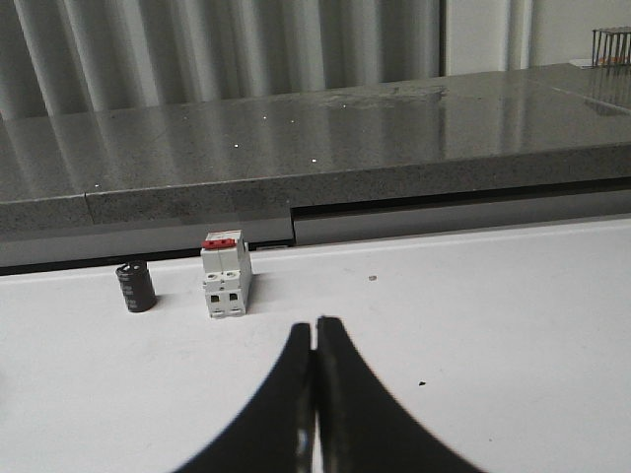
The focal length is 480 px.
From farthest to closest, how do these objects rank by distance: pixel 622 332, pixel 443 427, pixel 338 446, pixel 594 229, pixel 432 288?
pixel 594 229 → pixel 432 288 → pixel 622 332 → pixel 443 427 → pixel 338 446

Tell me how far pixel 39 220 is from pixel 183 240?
0.534 feet

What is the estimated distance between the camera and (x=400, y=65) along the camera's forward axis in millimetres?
1095

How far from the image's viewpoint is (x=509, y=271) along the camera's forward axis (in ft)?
1.638

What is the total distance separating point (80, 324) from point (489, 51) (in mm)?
984

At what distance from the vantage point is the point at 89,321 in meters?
0.493

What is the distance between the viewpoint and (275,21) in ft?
3.433

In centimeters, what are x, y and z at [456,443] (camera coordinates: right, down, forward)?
(9.4, 14.2, 31.7)

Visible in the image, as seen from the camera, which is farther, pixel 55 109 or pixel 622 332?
pixel 55 109

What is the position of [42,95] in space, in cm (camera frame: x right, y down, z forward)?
(-60.8, -29.3, 110.5)

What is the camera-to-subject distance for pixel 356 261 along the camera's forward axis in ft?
1.809

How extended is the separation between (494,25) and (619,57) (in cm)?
27.8

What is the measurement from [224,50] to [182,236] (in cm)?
62.4

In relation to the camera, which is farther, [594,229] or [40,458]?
[594,229]

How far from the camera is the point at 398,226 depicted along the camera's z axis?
1.956 ft

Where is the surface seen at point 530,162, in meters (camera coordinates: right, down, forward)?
(0.247, -0.071, 0.553)

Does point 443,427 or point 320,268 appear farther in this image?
point 320,268

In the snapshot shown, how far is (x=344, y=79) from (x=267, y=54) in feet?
0.594

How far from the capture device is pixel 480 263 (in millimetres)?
519

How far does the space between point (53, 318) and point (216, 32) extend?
0.750 meters

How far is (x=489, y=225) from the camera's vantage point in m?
0.597

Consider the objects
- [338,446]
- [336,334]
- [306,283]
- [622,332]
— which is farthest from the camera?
[306,283]

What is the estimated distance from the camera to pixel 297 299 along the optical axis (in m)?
0.494
